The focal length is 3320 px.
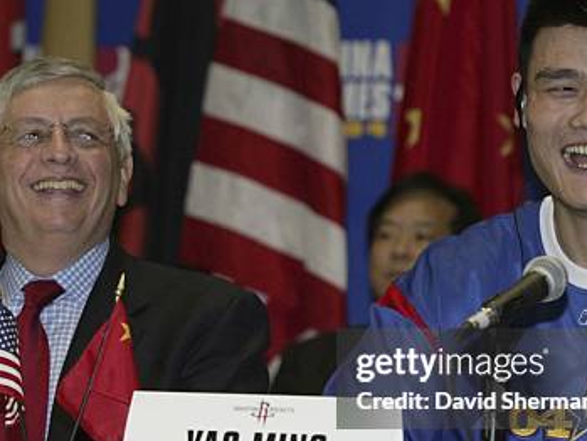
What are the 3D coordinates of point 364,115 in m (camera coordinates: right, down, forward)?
(0.24, -0.36, 11.24)

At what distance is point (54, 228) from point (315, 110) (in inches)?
157

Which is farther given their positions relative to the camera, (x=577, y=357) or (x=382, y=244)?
(x=382, y=244)

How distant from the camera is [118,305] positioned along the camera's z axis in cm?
585

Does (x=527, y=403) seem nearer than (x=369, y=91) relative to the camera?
Yes

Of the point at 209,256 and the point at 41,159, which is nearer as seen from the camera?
the point at 41,159

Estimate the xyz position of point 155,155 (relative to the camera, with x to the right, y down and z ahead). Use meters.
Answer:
(-0.45, -0.21, 10.88)

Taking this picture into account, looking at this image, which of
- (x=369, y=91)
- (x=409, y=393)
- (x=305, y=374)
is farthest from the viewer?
(x=369, y=91)

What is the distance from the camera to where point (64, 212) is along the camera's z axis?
6764mm

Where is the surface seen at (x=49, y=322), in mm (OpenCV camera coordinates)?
(-486, 203, 6620)

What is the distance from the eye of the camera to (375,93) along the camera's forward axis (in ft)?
36.8

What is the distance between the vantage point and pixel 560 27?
565 cm

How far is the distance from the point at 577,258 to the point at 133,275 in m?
1.43

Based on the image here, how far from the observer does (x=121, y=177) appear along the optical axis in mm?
7087

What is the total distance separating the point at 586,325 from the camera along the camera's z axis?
5.53m

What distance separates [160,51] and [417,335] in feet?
17.8

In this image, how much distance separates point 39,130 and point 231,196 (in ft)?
12.5

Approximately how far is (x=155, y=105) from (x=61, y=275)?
161 inches

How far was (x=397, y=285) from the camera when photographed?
5936 mm

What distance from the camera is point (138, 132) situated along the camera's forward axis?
10.7 meters

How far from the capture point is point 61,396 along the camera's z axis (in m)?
5.67

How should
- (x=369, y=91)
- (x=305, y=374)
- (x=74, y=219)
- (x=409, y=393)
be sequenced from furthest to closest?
(x=369, y=91), (x=305, y=374), (x=74, y=219), (x=409, y=393)

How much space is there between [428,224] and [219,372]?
11.0 feet
